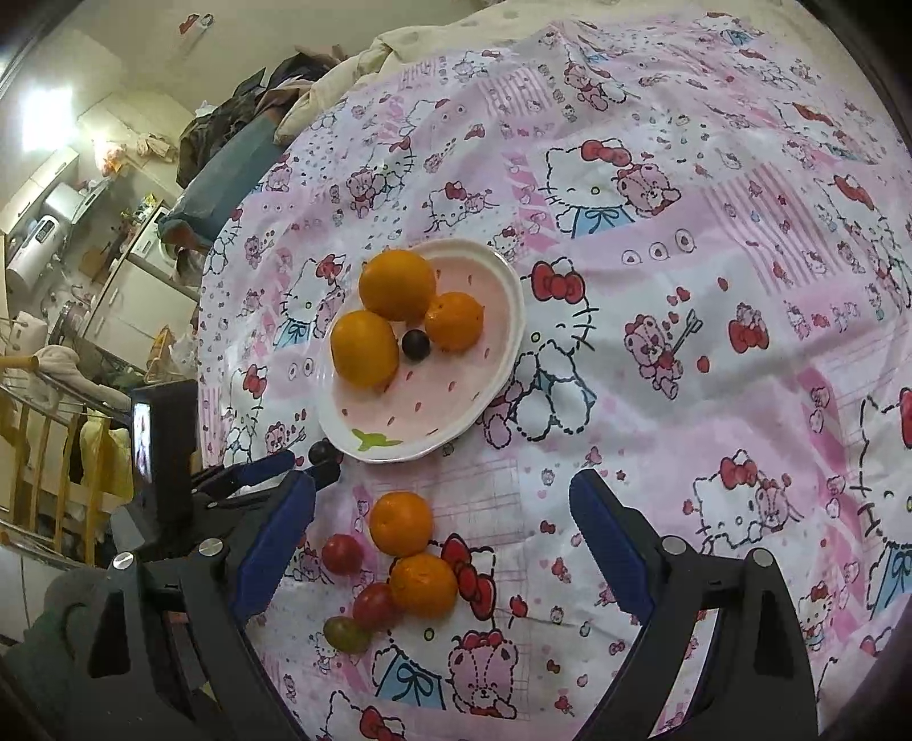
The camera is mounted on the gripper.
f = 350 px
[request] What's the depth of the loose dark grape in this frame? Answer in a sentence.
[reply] That's 0.284 m.
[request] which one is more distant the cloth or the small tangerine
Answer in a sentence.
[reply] The small tangerine is deeper.
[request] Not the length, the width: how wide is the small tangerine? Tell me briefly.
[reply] Looks like 0.042 m.
